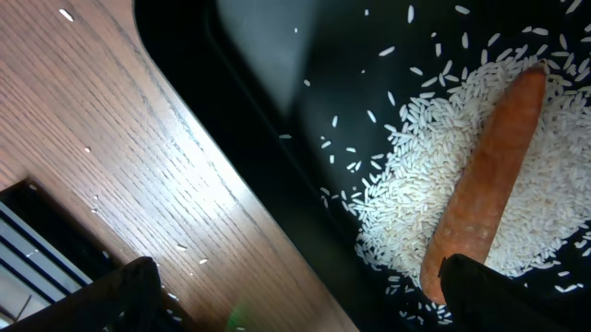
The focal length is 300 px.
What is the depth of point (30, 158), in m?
0.188
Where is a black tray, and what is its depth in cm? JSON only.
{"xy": [235, 60], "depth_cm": 14.6}
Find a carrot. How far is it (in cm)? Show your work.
Pixel: (471, 219)
Endpoints: (434, 301), (542, 68)
Apparent size = √((542 − 434)² + (301 − 68)²) = 257 px
Physical size ≈ 12.8 cm
Distance = focal length × physical size ÷ apparent size = 300 × 12.8 ÷ 257 = 14.9 cm
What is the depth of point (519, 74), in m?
0.133
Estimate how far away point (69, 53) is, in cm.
15.7
